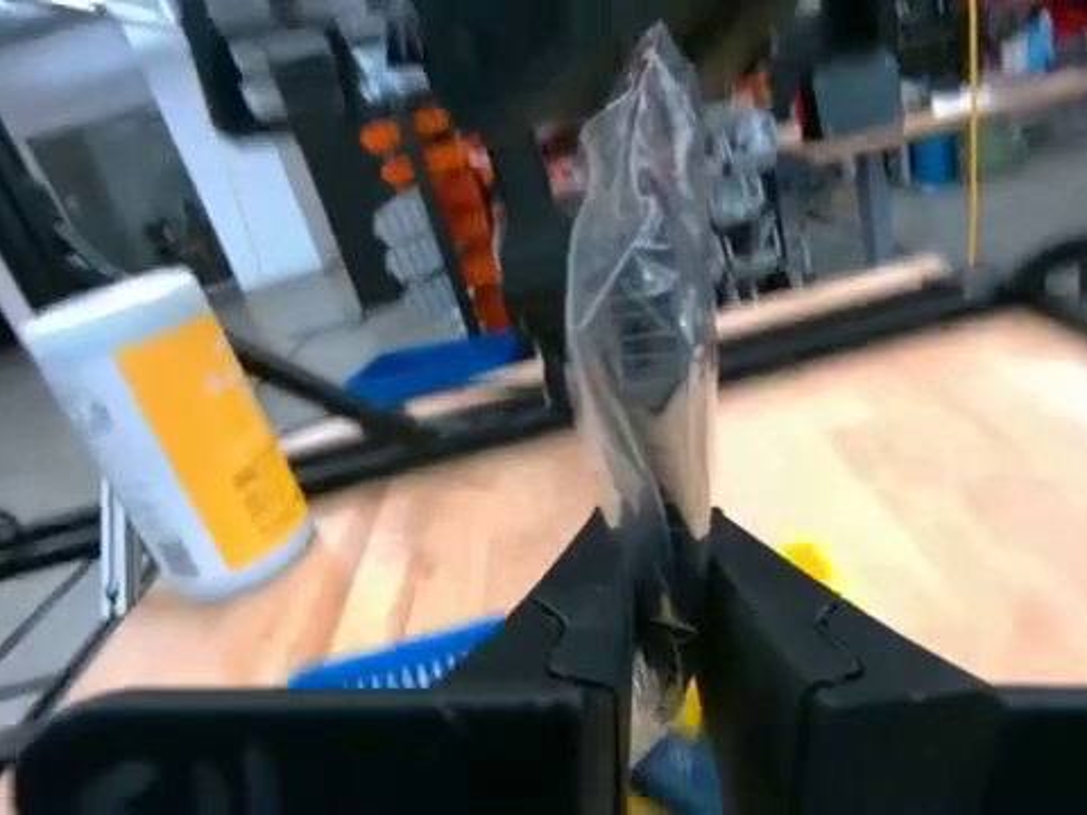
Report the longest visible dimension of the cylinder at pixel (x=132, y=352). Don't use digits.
Two hundred seventeen millimetres.

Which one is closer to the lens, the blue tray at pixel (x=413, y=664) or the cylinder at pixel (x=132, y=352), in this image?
The blue tray.

